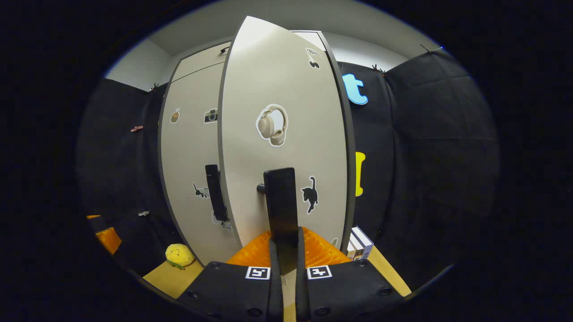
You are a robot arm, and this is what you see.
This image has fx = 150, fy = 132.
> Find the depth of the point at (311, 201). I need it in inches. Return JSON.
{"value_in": 5.6}
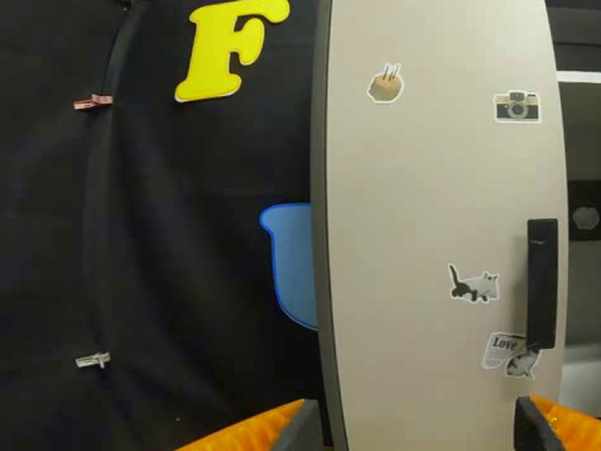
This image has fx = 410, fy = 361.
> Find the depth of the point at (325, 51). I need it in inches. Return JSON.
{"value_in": 16.8}
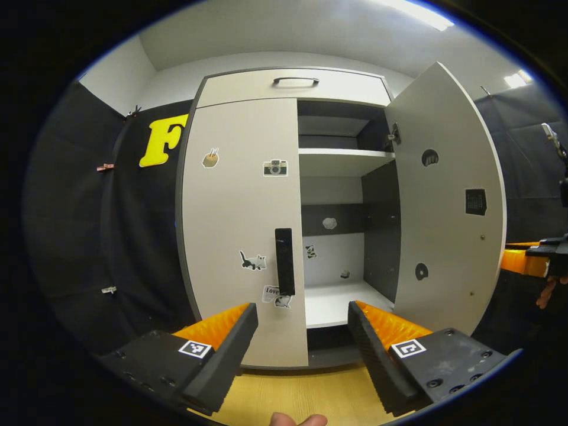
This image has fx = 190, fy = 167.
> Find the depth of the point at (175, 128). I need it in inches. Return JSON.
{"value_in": 30.2}
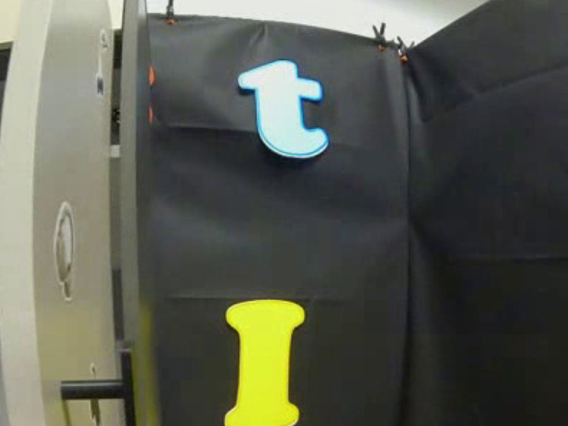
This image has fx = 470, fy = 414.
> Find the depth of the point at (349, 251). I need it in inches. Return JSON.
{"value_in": 37.5}
